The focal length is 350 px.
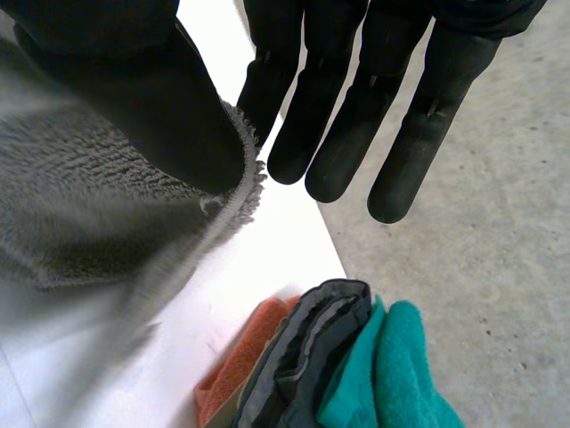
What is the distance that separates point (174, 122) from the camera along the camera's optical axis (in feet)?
0.235

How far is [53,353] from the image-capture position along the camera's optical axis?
0.786 feet

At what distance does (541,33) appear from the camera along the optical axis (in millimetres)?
487

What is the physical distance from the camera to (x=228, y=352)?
14.57 inches

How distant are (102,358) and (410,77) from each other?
1.869 ft

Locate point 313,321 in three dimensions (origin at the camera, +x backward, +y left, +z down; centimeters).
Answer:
(-31.9, -2.8, 10.0)

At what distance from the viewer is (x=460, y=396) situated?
0.648 m

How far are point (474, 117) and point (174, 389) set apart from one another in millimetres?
552

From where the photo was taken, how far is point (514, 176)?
0.538m

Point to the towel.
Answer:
(81, 205)

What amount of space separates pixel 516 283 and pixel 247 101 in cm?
60.9

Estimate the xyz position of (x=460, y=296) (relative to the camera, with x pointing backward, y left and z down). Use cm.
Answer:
(-61.1, -31.2, 15.0)

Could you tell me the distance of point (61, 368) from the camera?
0.790 feet

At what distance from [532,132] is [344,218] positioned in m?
0.326

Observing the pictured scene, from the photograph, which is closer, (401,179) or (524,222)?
(401,179)

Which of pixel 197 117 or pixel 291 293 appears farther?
pixel 291 293

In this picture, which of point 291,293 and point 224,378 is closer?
point 224,378

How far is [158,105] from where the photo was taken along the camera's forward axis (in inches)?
2.65
